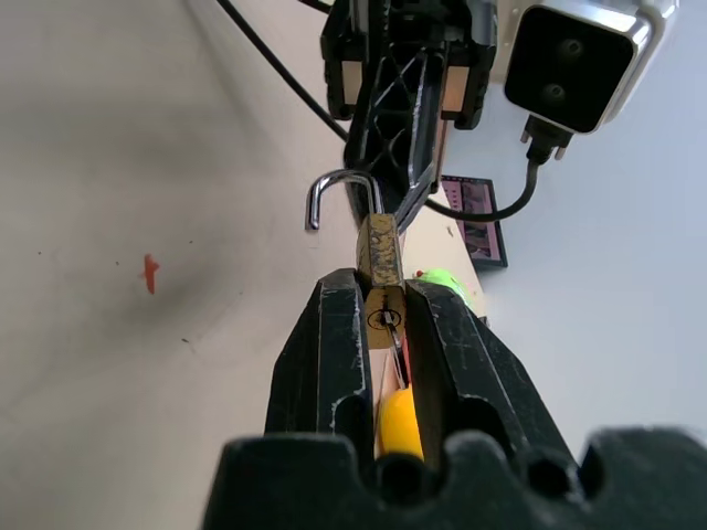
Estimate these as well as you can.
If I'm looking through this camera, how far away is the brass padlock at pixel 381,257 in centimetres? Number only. 10.4
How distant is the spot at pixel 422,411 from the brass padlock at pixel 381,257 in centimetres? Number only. 3.9
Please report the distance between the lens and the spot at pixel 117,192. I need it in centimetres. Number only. 18.3
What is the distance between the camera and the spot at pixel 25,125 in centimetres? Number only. 15.5
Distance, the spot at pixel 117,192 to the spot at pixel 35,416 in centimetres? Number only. 9.1
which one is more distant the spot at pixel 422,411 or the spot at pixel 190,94 spot at pixel 190,94
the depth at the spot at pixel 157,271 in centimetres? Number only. 19.4
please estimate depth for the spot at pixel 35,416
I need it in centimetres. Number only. 14.0
